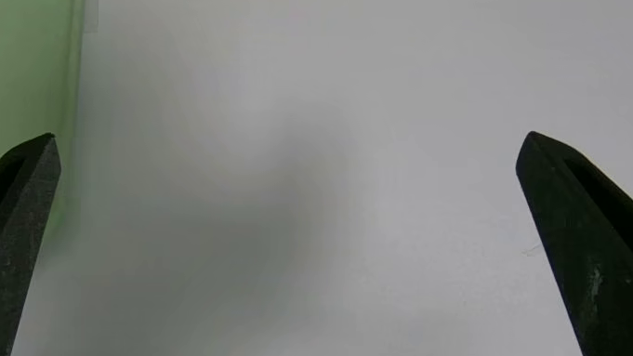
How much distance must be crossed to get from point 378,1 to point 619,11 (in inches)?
4.16

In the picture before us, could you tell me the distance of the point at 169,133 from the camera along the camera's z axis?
0.252 m

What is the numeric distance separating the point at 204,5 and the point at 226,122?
56 millimetres

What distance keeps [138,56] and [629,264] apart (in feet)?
0.719

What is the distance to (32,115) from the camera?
9.67 inches

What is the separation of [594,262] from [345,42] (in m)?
0.191

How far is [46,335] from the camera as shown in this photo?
0.230m

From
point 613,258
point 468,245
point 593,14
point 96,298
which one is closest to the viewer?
point 613,258

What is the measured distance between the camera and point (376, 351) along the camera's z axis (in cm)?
24.3

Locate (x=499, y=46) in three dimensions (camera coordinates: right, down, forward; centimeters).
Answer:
(7.8, -5.7, 27.5)

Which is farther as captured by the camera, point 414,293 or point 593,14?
point 593,14

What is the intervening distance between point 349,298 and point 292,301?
0.076 feet

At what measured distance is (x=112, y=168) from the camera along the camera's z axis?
246 mm

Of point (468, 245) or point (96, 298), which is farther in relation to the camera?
point (468, 245)

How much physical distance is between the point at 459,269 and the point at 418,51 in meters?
0.094

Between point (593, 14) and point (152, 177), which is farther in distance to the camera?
point (593, 14)

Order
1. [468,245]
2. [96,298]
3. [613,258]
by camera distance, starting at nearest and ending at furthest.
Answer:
[613,258]
[96,298]
[468,245]

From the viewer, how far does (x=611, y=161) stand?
0.270m

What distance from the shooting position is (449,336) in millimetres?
248

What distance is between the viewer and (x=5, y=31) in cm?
25.2

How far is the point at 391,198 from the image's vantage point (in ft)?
0.841

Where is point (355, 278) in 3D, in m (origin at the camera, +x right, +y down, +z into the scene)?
(0.015, 0.041, 0.248)

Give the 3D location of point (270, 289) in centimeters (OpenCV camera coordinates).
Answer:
(-1.9, 4.5, 24.4)
